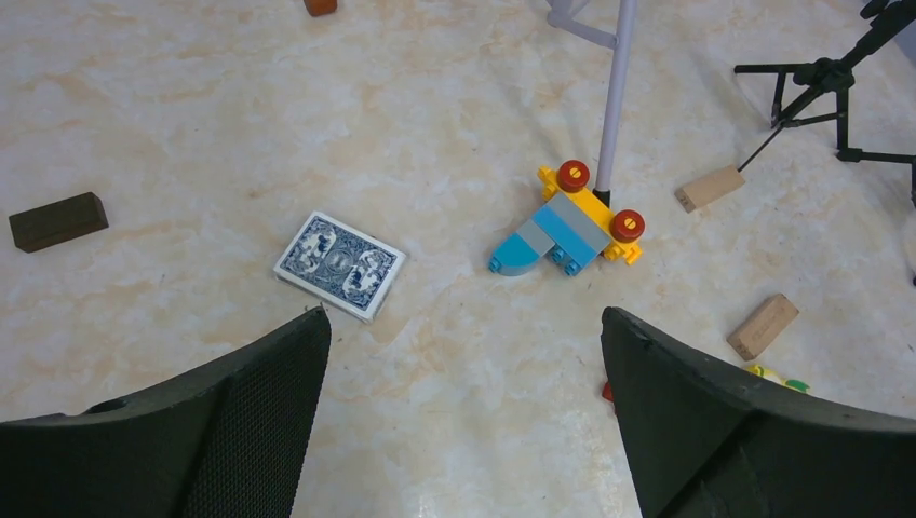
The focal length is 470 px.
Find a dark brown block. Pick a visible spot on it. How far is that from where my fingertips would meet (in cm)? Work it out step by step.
Where the fingertips would meet: at (465, 319), depth ≈ 14.9 cm
Dark brown block: at (71, 218), depth ≈ 37.5 cm
Forward = object depth - fingertip depth = 37.5 - 14.9 = 22.6 cm
Right of the fingertips ≈ -32.0 cm
Down from the fingertips ≈ -5.2 cm
Total distance = √(forward² + right² + down²) = √(22.6² + (-32.0)² + (-5.2)²) = 39.5 cm
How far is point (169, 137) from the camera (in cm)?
42.9
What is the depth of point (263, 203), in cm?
41.8
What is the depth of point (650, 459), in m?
0.109
